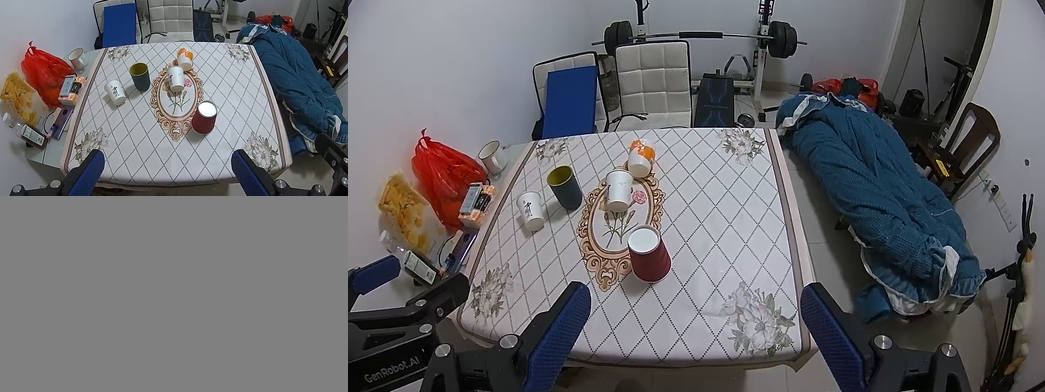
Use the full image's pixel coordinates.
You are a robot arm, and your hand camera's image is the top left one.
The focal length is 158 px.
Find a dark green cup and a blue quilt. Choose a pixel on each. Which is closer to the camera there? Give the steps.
Dark green cup: pixel (139, 76), depth ≈ 55.4 cm
Blue quilt: pixel (300, 86), depth ≈ 96.0 cm
Depths: 55.4 < 96.0
Closer to the camera: dark green cup
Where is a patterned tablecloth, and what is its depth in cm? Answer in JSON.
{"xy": [139, 148], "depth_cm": 51.1}
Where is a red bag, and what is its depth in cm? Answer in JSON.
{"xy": [42, 73], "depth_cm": 53.3}
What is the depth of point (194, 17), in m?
1.888
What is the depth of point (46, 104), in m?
0.595
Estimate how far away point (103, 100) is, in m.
0.629
